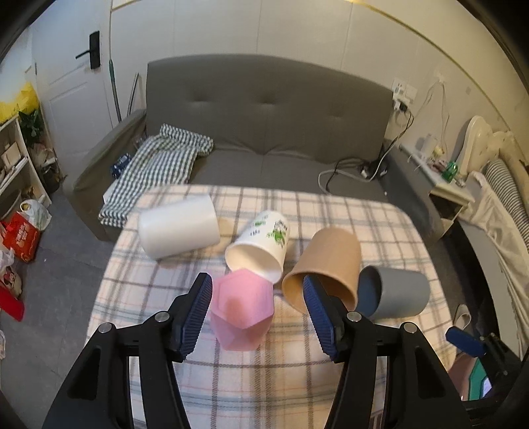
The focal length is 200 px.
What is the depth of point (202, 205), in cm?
24.2
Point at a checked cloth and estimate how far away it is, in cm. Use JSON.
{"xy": [280, 384], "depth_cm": 16.9}
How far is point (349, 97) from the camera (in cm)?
67.1
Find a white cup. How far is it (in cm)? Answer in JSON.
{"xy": [260, 249], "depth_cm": 21.6}
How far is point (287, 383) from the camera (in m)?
0.170
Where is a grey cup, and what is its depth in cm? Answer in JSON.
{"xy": [388, 292], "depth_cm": 18.5}
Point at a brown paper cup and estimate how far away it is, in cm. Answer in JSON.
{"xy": [333, 255], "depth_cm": 19.6}
